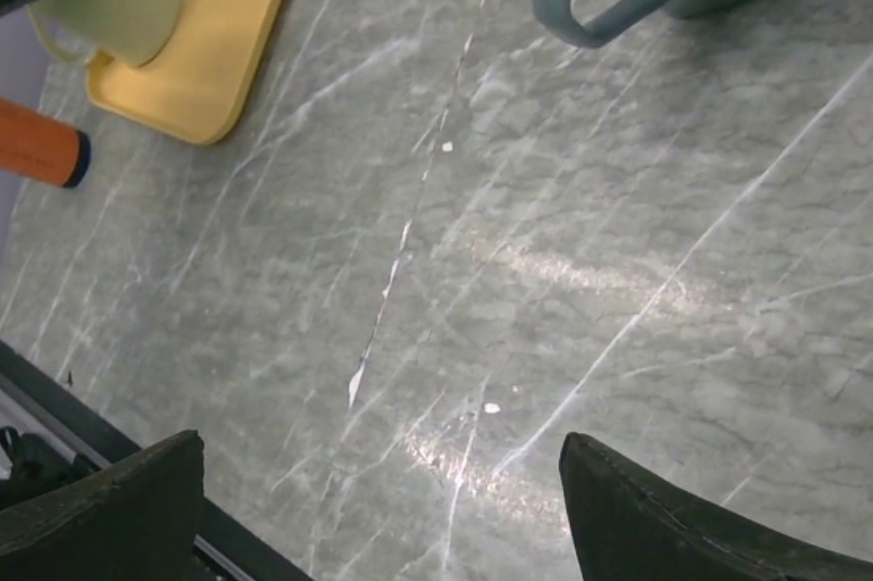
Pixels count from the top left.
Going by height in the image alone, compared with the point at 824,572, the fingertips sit higher.
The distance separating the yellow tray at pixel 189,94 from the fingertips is 0.424 meters.
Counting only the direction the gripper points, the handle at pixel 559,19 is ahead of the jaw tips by 0.142 meters.
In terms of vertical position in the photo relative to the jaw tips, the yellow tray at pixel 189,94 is further up.
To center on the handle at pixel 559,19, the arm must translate right.
